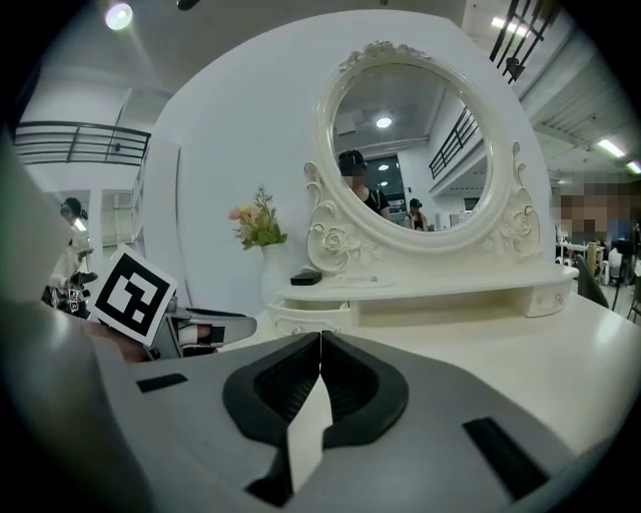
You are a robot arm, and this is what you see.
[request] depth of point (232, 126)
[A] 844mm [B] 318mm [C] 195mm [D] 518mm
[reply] D
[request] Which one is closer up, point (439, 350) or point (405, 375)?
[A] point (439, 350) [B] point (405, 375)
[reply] B
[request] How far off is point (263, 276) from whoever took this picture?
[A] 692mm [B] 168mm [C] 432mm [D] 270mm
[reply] C
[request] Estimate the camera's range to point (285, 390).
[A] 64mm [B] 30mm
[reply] A
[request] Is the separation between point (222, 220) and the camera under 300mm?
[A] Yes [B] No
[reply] B
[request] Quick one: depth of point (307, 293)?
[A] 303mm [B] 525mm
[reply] A
